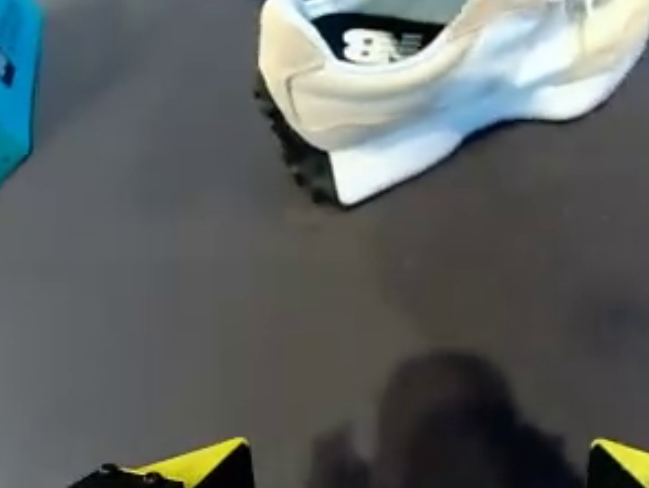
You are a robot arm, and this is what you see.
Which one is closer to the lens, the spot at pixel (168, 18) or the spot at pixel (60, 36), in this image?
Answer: spot at pixel (168, 18)
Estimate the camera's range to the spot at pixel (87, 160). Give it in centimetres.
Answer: 37.5
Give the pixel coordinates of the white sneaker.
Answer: (462, 54)
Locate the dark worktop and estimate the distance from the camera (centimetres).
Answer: (380, 285), 25.4 centimetres
